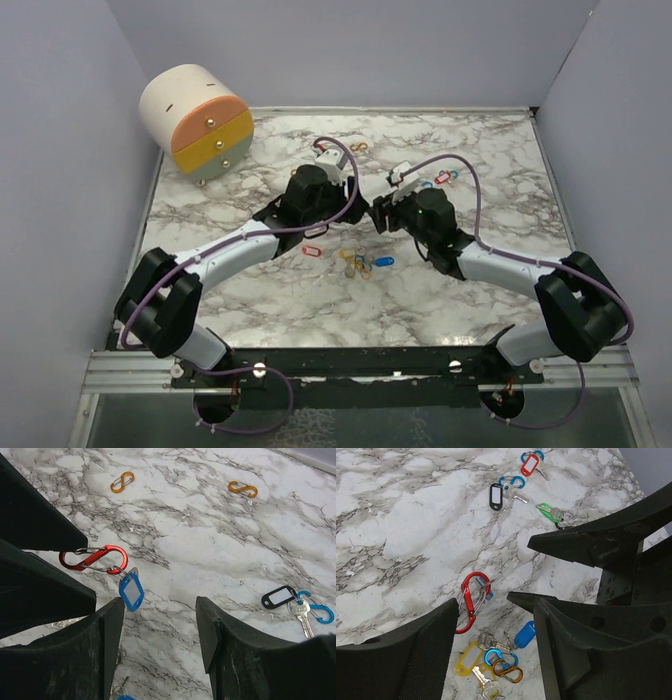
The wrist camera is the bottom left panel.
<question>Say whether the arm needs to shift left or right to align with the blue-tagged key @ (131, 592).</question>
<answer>left</answer>
